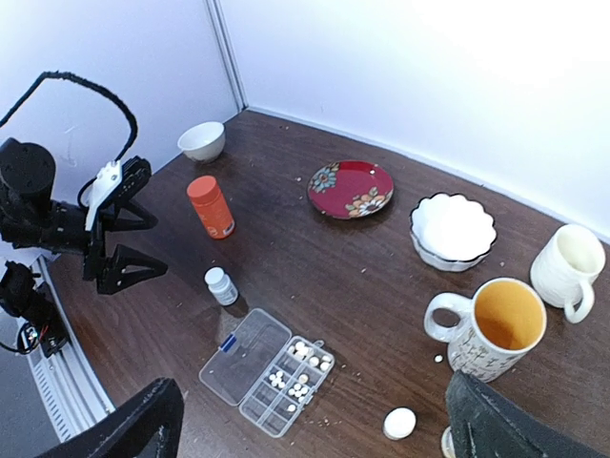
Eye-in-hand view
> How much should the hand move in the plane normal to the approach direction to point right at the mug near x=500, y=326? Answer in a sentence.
Shift 23.0 centimeters right and 15.9 centimeters down.
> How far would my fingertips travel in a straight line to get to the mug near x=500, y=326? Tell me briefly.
Around 34.2 centimeters, I'd say.
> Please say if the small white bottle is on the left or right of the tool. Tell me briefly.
Looks like left.
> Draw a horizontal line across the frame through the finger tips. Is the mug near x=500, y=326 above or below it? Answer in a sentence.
The mug near x=500, y=326 appears above the finger tips in the frame.
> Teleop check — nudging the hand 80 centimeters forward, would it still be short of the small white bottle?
no
